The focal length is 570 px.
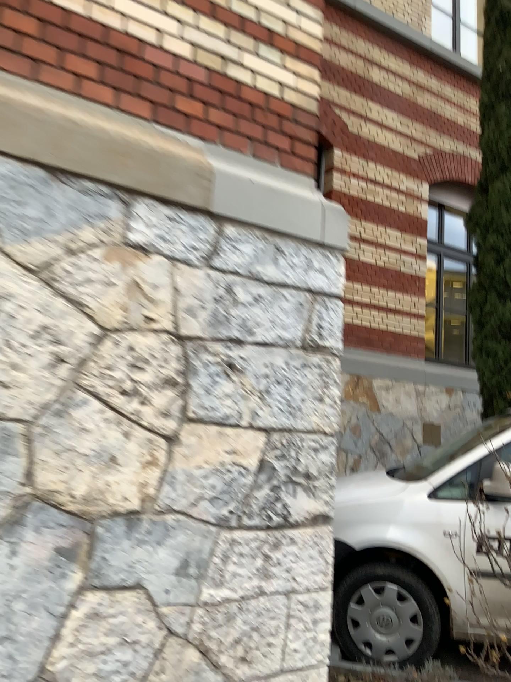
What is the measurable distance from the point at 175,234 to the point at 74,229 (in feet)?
1.06

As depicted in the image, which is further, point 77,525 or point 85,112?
point 85,112

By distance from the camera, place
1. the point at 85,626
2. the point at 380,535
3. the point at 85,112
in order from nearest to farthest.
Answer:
1. the point at 85,626
2. the point at 85,112
3. the point at 380,535

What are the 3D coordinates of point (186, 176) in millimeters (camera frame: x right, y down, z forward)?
(-225, -519, 1865)

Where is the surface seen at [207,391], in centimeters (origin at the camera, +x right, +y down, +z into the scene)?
(-15, 19, 185)

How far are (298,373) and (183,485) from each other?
0.57 m

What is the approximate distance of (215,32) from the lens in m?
2.13

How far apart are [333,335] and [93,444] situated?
954 millimetres

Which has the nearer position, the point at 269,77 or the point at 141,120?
the point at 141,120

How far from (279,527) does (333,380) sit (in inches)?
21.6

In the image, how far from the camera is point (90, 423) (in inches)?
64.4

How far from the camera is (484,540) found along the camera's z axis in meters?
2.43

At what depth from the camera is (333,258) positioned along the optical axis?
2160 mm

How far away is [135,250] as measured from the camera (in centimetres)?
177

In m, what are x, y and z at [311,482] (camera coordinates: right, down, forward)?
(0.20, 0.53, 2.03)

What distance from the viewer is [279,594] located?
74.3 inches

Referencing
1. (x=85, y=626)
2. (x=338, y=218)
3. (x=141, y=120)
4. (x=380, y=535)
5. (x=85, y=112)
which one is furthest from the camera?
(x=380, y=535)

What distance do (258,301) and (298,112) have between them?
2.89 ft

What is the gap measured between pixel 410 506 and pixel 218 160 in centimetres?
237

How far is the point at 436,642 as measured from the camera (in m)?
3.23

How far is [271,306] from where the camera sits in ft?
6.59

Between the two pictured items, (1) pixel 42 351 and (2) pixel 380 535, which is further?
(2) pixel 380 535

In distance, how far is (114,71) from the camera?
6.22ft
